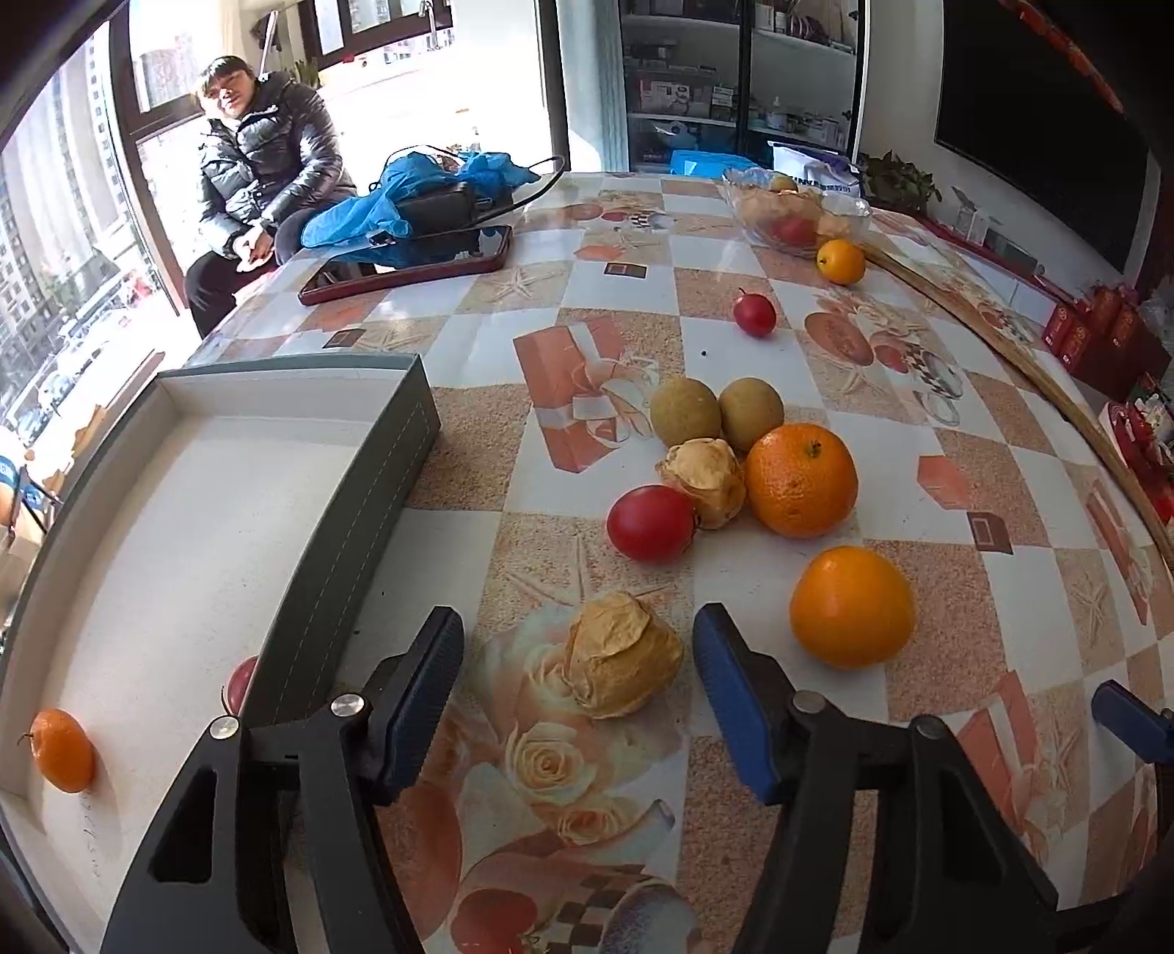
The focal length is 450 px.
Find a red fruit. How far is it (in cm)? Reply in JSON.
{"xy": [650, 521], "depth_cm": 12.4}
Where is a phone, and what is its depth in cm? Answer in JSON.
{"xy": [397, 263], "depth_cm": 27.6}
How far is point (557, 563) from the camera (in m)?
0.14
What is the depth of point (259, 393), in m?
0.18
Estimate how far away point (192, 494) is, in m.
0.16
